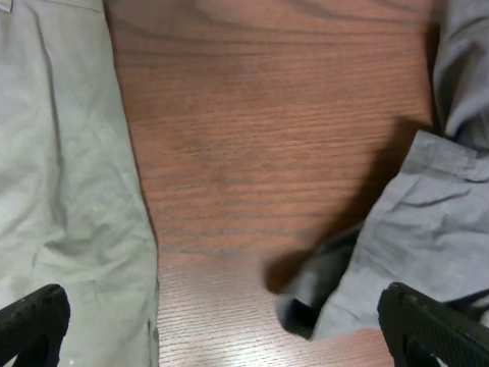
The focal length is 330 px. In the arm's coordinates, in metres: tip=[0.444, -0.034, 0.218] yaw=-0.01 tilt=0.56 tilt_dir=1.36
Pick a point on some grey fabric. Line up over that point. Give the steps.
Grey fabric: at (454, 213)
Spot straight below the gripper: (196, 240)
Offset right in the picture ≈ 0.233 m
Offset up in the picture ≈ 0.027 m
Picture right, in the arm's axes = (cos(yaw), sin(yaw)) = (cos(-0.01), sin(-0.01)) = (1.000, -0.010)
Picture up, in the arm's axes = (-sin(yaw), cos(yaw)) = (0.010, 1.000)
Move = offset right × picture right + offset up × picture up = 0.233 × (1.000, -0.010) + 0.027 × (0.010, 1.000) = (0.233, 0.025) m
Target = tip + move = (0.444, -0.034) + (0.233, 0.025) = (0.677, -0.009) m
Length of the move = √(0.233² + 0.025²) = 0.234 m
Already lined up (within 0.02 m)? 0.234 ≥ 0.02, so no
